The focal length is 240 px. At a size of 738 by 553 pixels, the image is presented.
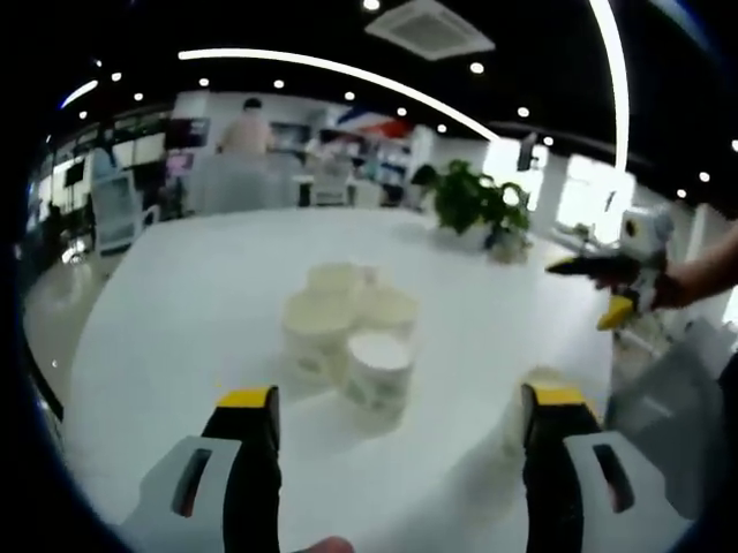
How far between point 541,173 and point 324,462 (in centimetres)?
585.5

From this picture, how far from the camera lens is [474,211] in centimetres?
74.3

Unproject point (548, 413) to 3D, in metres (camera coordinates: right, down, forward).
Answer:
(0.059, 0.049, 0.070)

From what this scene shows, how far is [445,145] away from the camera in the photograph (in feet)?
18.611

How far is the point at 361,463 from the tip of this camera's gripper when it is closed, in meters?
0.111

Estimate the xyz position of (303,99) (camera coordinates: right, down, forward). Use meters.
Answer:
(-1.870, -3.813, 3.801)

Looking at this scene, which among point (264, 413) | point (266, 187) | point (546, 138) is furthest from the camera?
point (546, 138)

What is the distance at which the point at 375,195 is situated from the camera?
3.182 m

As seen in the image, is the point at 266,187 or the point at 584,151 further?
the point at 584,151

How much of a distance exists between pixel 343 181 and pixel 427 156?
3.909 metres

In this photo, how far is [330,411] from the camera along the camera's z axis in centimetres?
20.7

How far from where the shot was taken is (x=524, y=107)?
297.9cm

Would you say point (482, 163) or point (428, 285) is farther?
point (482, 163)

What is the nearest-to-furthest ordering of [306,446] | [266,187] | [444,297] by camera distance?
[306,446]
[444,297]
[266,187]

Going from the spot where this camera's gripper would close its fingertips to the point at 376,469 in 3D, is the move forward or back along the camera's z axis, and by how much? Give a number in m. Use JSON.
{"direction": "forward", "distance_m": 0.037}

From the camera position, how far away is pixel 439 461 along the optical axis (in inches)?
6.87

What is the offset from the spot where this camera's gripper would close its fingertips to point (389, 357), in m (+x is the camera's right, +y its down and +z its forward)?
(-0.001, 0.006, 0.056)

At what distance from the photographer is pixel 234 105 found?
2.998m

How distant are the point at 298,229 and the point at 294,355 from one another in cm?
59.2

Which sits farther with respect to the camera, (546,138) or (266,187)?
(546,138)

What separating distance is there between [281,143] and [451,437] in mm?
5312

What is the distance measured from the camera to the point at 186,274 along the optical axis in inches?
14.03

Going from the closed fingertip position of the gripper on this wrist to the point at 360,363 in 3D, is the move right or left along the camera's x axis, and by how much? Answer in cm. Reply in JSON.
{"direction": "left", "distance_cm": 2.2}

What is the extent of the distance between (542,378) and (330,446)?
192mm

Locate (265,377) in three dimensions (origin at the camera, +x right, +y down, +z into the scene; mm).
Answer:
(-137, 101, 224)

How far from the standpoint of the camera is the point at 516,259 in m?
0.804

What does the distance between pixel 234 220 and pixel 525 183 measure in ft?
18.202
